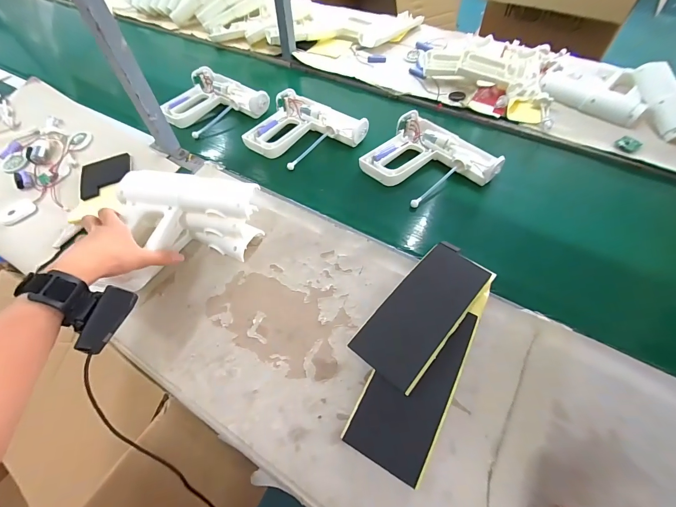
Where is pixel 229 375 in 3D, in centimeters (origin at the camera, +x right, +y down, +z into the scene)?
(-14.4, 16.2, 41.7)

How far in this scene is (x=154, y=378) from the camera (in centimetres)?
41.8

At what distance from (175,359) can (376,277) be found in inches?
12.03

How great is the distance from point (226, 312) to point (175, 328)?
0.243 ft

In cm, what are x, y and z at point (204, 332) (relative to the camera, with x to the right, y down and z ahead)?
(-19.1, 11.4, 45.0)

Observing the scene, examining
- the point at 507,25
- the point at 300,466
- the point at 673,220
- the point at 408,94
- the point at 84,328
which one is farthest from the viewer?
the point at 507,25

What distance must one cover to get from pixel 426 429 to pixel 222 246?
38.8cm

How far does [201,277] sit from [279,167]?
0.275m

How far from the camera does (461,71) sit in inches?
28.27

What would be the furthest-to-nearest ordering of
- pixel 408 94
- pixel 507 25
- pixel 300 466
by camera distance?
pixel 507 25 > pixel 408 94 > pixel 300 466

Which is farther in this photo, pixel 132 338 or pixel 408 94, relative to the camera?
pixel 408 94

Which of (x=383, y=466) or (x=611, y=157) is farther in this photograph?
(x=611, y=157)

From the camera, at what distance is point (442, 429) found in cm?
36.9

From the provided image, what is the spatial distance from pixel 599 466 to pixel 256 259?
50.5 centimetres

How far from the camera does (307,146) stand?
26.09 inches

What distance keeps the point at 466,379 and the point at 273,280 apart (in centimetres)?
30.2

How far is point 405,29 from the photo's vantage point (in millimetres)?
867

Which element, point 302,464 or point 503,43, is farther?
point 503,43

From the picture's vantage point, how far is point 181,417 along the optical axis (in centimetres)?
40.9

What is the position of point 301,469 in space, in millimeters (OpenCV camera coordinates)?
(-41, 246, 357)

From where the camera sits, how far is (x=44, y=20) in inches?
70.06

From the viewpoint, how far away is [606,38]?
103.8cm

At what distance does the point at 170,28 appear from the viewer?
1018 millimetres
